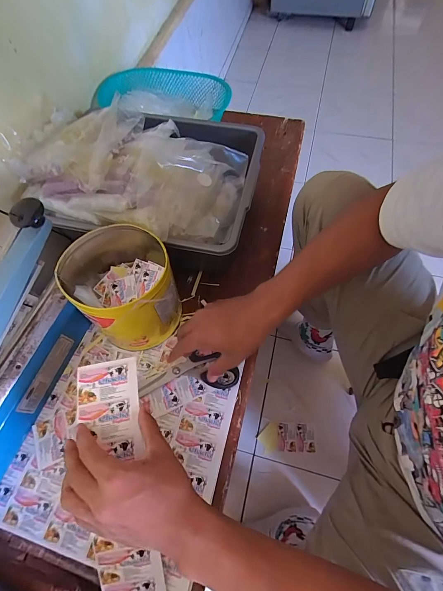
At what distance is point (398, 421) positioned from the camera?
370 mm

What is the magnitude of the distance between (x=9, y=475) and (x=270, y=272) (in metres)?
0.538

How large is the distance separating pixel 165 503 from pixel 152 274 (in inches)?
12.35

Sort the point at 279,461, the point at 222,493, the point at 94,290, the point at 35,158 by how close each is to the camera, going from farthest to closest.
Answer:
the point at 279,461, the point at 35,158, the point at 94,290, the point at 222,493

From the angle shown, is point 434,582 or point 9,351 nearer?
point 434,582

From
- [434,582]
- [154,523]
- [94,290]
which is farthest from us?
[94,290]

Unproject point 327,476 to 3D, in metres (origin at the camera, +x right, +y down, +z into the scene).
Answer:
(0.241, 0.412, 0.664)

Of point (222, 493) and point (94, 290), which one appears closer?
point (222, 493)

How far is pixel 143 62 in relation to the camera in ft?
2.710

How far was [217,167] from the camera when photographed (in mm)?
497

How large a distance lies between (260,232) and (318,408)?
1.510 ft

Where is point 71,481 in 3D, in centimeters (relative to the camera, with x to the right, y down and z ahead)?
(-15.5, 19.2, 30.1)

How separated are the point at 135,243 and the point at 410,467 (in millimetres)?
484

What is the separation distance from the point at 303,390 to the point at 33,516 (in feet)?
1.950

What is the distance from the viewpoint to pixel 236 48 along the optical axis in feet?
5.459

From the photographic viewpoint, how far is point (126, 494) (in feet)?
0.903

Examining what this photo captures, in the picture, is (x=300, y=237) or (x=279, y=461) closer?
(x=300, y=237)

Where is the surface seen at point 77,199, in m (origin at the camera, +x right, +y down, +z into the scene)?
(-0.236, -0.157, 0.475)

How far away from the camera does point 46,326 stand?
17.87 inches

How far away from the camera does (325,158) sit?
121.1 centimetres

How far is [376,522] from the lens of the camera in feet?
1.204

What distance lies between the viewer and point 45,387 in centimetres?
46.3

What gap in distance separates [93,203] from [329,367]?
2.150 ft
